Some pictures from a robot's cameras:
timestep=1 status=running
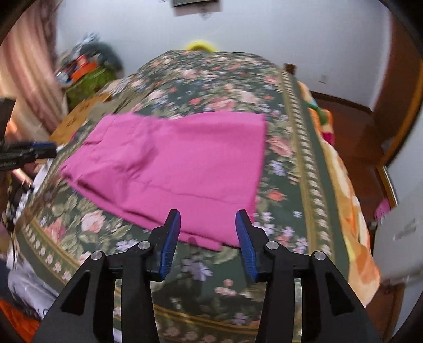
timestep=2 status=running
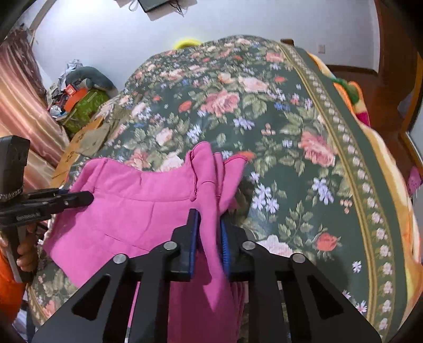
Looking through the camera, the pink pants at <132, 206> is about 15.9 centimetres away.
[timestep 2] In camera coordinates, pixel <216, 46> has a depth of 48.5 centimetres.
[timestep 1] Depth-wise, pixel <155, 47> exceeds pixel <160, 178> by 97.4 centimetres.
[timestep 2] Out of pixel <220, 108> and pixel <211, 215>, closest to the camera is pixel <211, 215>.
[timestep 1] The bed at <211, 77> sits 43.5 centimetres from the camera.
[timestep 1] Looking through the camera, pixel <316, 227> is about 16.5 centimetres away.
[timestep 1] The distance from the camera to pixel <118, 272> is 6.3 centimetres.
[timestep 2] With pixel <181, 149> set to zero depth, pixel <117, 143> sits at 4.4 centimetres.
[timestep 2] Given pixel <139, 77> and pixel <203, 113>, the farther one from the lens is pixel <139, 77>.
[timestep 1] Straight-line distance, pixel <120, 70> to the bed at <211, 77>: 165.1 centimetres.
